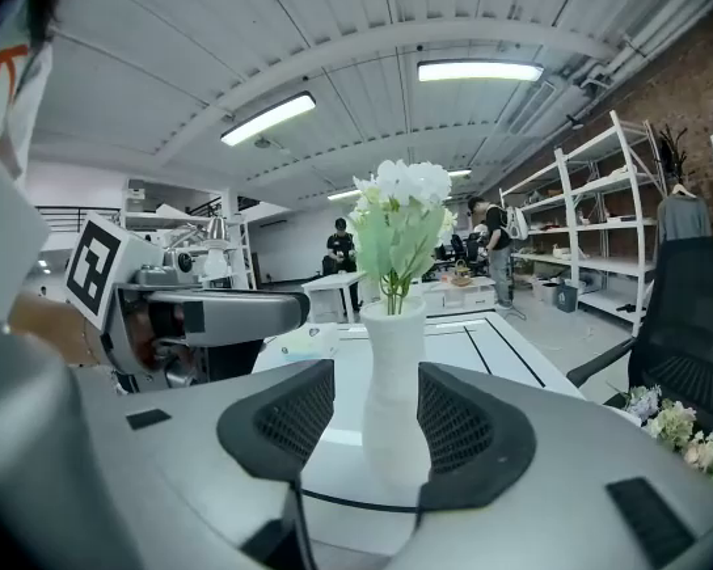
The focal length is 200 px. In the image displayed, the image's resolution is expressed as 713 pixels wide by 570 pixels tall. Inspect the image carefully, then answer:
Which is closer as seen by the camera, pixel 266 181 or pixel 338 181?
pixel 266 181

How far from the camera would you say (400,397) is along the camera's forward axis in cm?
15.9

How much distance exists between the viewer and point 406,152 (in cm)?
333.9

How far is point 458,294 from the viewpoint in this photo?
2332 mm

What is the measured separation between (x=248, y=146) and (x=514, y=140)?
467.2 centimetres

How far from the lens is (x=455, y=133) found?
2487 mm

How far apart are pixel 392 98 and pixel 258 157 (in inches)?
92.46

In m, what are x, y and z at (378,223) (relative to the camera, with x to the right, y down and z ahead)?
(0.019, -0.056, 0.172)

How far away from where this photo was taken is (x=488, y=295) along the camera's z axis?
2213mm

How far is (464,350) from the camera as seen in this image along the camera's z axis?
402mm

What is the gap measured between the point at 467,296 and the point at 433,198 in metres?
2.540

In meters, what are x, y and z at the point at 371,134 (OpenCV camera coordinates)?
(0.198, -2.400, 2.638)

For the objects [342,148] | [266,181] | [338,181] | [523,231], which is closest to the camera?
[523,231]

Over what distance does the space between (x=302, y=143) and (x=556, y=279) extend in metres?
4.396

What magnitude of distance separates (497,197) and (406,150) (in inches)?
111.89

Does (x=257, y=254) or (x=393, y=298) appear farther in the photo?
(x=257, y=254)

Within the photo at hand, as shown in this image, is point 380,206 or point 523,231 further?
point 523,231

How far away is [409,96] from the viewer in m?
1.742

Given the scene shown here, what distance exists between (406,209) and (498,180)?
19.045 ft

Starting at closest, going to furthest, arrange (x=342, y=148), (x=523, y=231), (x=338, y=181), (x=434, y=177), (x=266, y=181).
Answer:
(x=434, y=177)
(x=523, y=231)
(x=342, y=148)
(x=266, y=181)
(x=338, y=181)

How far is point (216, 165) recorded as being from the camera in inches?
106.82

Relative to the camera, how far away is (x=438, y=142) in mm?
2821

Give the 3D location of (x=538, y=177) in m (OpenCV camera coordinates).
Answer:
(2.573, -1.496, 1.896)
